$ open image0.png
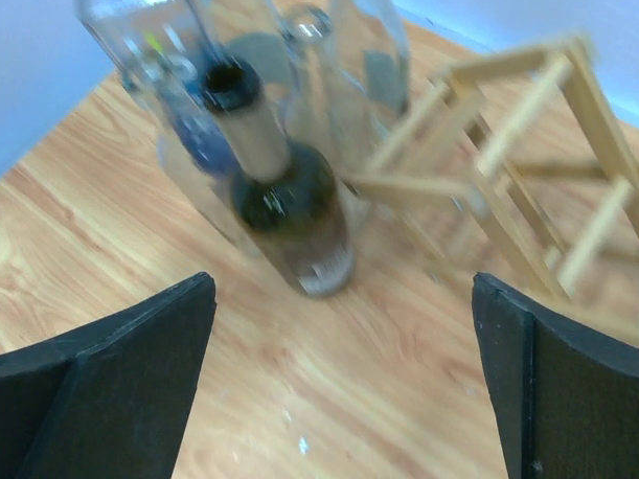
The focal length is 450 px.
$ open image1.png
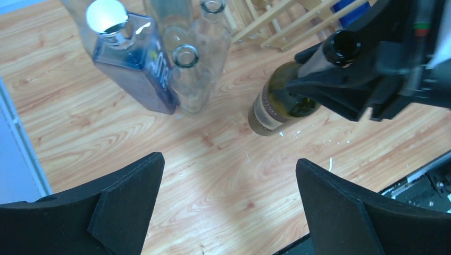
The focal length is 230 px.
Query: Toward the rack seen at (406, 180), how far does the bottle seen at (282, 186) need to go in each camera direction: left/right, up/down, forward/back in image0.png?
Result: Right by 7.4 centimetres; up by 0.3 centimetres; back by 0.7 centimetres
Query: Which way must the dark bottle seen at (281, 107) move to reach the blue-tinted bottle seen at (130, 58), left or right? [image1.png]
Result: Left
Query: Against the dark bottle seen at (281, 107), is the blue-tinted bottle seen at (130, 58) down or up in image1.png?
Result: Up
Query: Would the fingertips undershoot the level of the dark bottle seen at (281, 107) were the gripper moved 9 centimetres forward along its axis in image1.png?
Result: Yes
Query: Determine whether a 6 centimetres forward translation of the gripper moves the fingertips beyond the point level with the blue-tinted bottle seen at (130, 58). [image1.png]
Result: No
